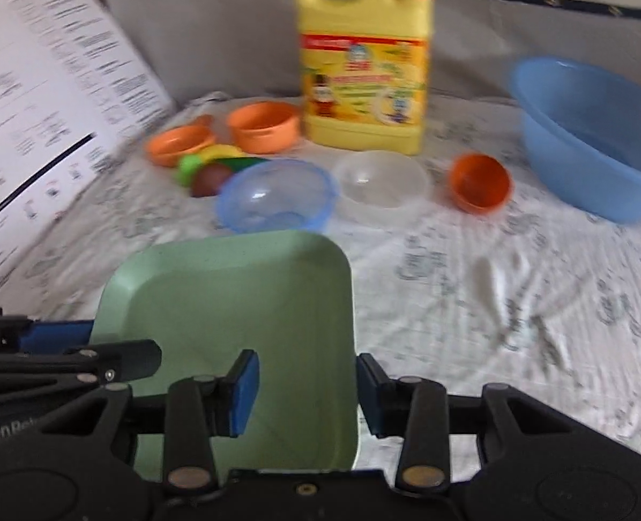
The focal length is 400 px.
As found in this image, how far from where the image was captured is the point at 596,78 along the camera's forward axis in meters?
0.414

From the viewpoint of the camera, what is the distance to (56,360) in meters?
0.122

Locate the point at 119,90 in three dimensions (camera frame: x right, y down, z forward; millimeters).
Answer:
(-355, -305, 601)

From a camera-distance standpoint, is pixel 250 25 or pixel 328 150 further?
pixel 250 25

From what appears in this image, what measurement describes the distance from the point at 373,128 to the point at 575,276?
0.277 metres

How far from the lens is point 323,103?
0.449 metres

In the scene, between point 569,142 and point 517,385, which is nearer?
point 517,385

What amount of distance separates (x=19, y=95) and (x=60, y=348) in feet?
1.712

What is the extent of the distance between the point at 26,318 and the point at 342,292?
6.12 inches

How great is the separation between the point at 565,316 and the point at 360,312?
17.5 centimetres

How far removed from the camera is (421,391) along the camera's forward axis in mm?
89

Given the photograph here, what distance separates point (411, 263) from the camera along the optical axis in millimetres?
340

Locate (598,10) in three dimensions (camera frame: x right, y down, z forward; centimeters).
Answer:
(37.4, -33.1, 35.2)

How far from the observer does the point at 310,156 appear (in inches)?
18.57

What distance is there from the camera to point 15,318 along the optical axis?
0.497ft

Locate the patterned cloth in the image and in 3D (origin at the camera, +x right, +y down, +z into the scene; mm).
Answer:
(531, 286), at (184, 22, 312)

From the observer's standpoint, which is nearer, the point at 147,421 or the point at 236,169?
the point at 147,421

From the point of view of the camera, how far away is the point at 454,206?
1.279ft
